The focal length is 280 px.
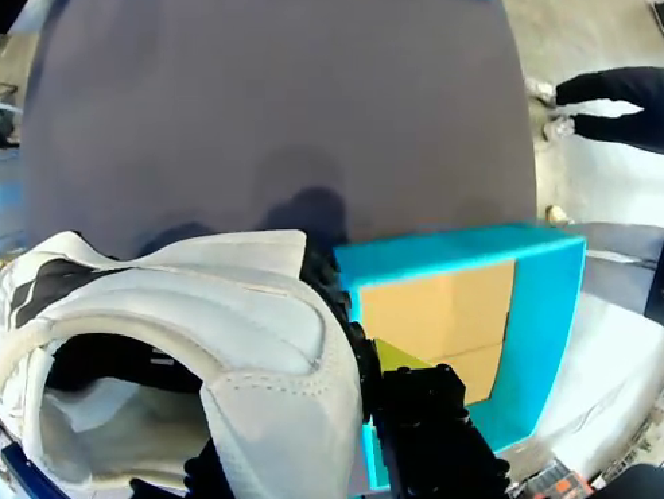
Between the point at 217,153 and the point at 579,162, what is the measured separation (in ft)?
6.134

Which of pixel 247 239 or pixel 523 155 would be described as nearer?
pixel 247 239

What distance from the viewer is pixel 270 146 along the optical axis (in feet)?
1.092

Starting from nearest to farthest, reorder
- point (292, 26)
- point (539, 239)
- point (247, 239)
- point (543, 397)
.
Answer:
point (247, 239) < point (539, 239) < point (292, 26) < point (543, 397)

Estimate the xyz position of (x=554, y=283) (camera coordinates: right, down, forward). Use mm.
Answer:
(309, 53, 306)

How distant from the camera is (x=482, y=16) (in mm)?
294

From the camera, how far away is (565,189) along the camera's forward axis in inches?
46.91

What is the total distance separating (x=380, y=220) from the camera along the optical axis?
1.196 ft

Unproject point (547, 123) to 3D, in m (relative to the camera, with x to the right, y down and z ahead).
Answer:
(1.154, -0.669, 1.088)

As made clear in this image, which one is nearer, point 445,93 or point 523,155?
point 445,93

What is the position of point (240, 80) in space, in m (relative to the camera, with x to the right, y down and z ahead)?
(-0.123, -0.217, 0.308)

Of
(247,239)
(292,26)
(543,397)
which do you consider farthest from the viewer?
(543,397)

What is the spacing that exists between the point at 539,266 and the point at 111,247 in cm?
64.9

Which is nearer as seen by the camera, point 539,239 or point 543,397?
point 539,239

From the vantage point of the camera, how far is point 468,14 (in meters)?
0.294

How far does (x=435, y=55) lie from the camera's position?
1.028 feet

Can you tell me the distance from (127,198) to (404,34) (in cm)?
46.1

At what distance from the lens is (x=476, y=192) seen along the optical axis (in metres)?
0.364

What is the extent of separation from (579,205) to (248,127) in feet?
6.045

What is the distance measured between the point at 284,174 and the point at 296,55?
0.531ft

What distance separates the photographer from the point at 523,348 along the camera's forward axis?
375 millimetres

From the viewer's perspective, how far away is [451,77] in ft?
1.057

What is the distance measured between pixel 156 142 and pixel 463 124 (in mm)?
430
